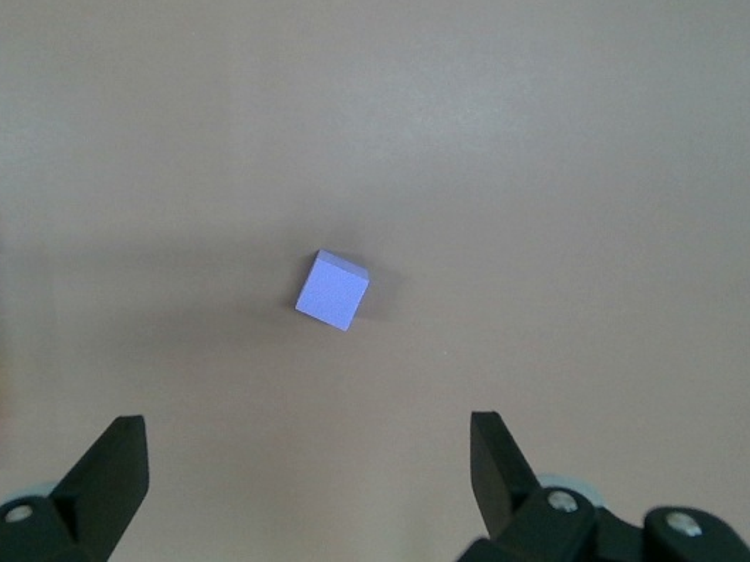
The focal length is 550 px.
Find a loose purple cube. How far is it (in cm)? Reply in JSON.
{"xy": [331, 291], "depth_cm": 58.1}
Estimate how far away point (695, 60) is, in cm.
60.4
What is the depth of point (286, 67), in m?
0.608
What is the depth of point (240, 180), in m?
0.623
